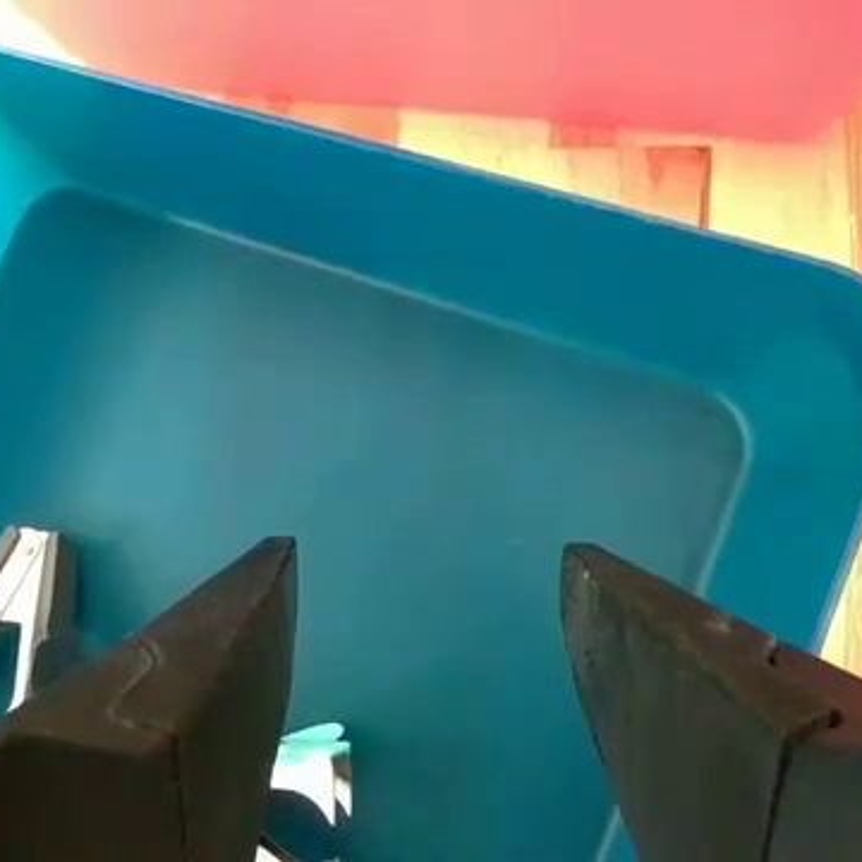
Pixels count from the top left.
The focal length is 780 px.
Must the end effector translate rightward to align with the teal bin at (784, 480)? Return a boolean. True
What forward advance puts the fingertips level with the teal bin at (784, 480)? 0.060 meters
